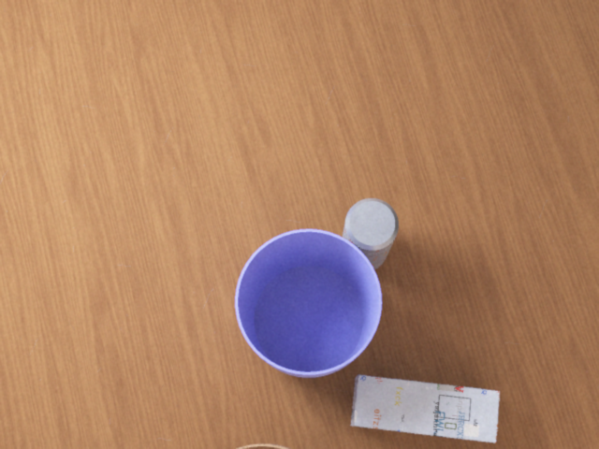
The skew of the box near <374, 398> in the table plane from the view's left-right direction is 7°.
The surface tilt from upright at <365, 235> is 90°.
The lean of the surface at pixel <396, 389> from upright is 90°.
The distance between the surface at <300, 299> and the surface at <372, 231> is 0.156 m.
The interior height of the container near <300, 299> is 0.152 m.
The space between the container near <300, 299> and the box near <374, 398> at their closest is 0.015 m.
